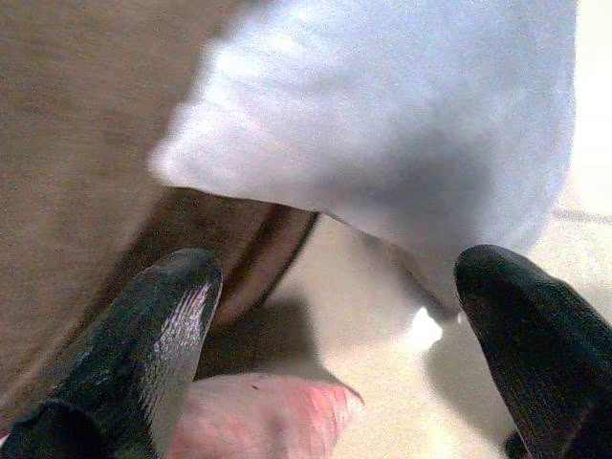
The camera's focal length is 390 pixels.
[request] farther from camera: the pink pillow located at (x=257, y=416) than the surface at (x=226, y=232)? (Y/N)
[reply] Y.
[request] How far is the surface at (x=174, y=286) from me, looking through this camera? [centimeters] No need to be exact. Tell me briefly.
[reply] The depth of the surface at (x=174, y=286) is 8 centimetres.
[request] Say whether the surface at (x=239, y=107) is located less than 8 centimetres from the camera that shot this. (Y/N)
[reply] N.
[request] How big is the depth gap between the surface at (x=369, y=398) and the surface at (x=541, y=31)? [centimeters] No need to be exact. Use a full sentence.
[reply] Behind the surface at (x=541, y=31), at a greater camera distance, sits the surface at (x=369, y=398), by 32 centimetres.
